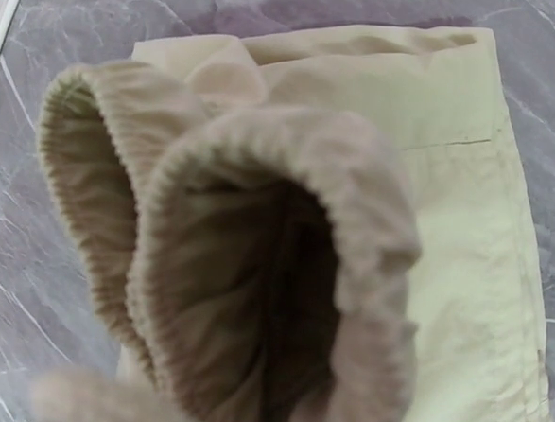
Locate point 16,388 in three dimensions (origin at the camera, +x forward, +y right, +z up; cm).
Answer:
(24.4, -20.9, -14.4)

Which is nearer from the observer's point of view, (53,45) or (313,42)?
(313,42)

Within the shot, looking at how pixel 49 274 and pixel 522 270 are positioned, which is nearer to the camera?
pixel 522 270

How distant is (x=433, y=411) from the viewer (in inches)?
8.04

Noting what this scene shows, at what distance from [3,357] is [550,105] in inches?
17.71

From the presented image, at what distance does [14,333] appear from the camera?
0.25m

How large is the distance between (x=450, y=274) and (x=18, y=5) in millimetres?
413

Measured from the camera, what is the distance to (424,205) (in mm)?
215

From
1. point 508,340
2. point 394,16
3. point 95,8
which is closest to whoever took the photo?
point 508,340

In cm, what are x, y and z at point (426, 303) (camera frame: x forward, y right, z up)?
(21.2, 8.6, -5.2)

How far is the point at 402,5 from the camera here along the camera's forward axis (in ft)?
0.73

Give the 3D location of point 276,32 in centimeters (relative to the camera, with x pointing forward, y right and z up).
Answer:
(23.3, 0.1, 11.2)

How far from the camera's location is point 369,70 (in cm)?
21.5

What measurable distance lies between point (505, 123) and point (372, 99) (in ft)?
0.29

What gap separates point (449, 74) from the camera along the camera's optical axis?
213 mm

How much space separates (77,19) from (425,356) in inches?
13.47

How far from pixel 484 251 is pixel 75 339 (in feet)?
0.89

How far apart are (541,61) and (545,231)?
116 mm

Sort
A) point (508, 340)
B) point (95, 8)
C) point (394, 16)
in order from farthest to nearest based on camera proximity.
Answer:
1. point (95, 8)
2. point (394, 16)
3. point (508, 340)

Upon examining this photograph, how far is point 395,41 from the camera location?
0.22 m

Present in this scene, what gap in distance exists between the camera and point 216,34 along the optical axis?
22.9cm

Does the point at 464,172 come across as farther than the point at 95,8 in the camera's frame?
No

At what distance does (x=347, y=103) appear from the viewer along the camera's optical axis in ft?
0.70
